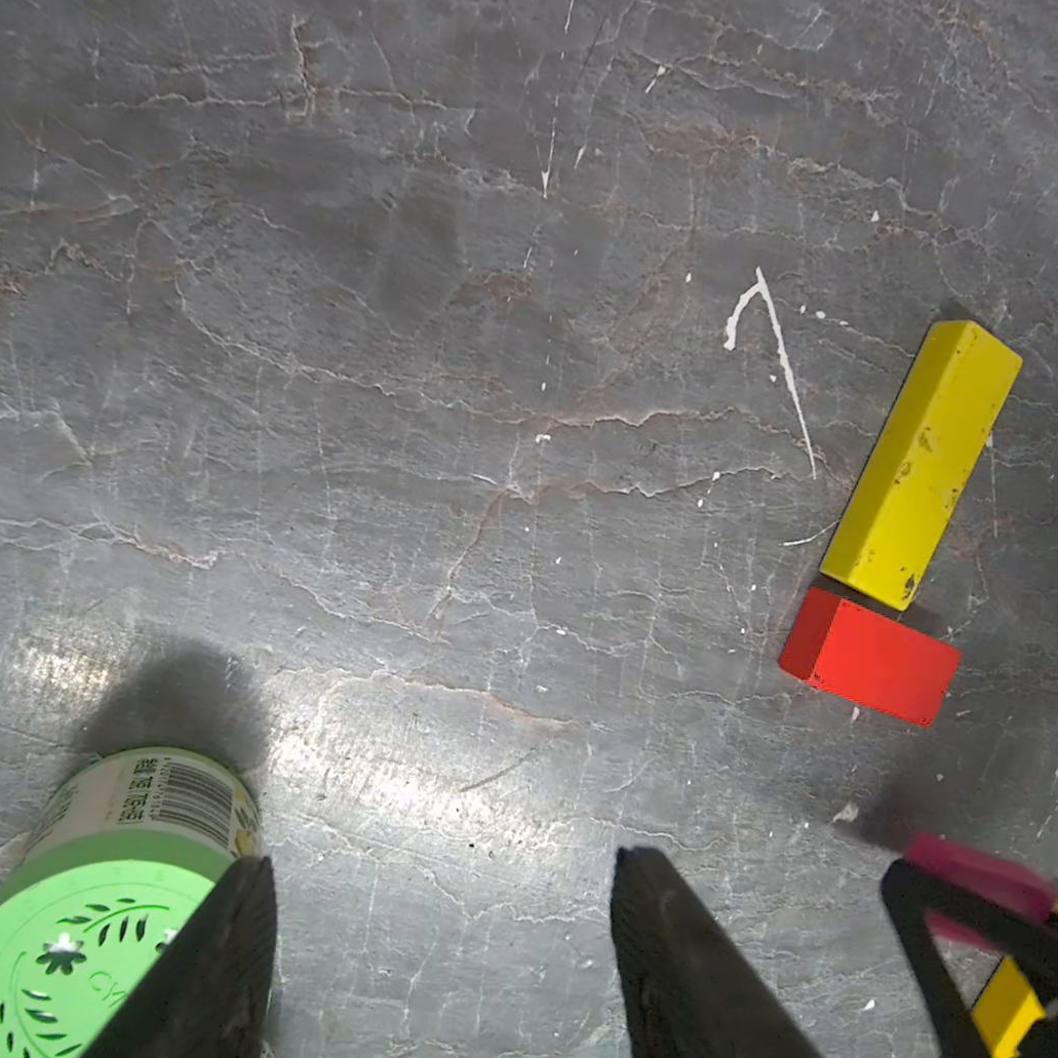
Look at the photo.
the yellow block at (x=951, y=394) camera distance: 9 in
